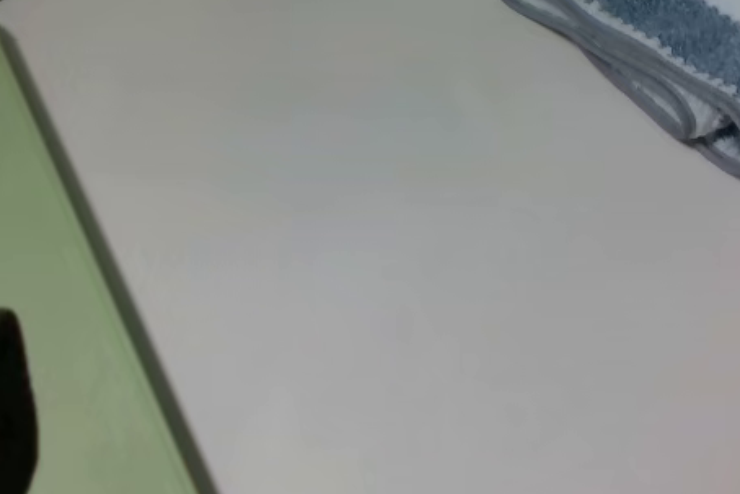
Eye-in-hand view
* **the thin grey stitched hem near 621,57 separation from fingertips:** 37.4 centimeters
